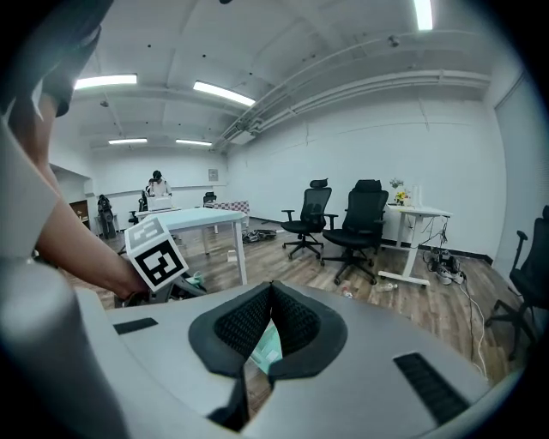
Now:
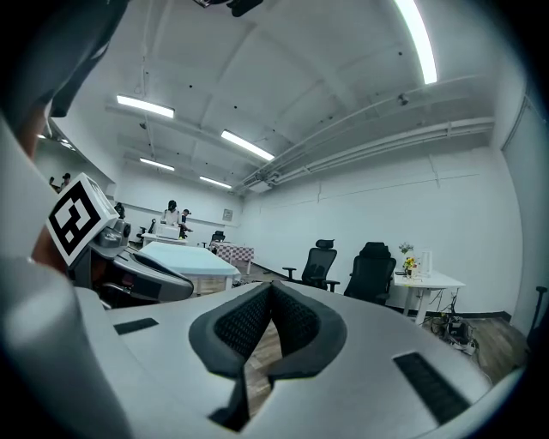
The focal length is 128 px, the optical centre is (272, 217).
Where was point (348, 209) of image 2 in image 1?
[338, 149]
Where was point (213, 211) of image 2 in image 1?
[197, 174]
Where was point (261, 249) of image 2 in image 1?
[254, 201]
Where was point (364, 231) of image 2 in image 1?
[355, 169]
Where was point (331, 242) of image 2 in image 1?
[325, 181]
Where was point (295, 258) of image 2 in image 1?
[290, 203]
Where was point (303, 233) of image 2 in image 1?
[295, 176]
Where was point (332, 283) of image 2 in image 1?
[331, 216]
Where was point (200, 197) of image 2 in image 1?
[180, 162]
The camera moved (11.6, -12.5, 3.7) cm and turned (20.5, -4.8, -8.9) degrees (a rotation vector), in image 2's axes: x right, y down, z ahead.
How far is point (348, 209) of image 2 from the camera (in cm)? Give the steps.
Match in image 1: (338, 149)
Lens distortion: too large to triangulate
Estimated depth ≈ 239.2 cm
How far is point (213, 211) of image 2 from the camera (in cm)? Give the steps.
Match in image 1: (197, 174)
Lens distortion: too large to triangulate
Estimated depth ≈ 525.7 cm
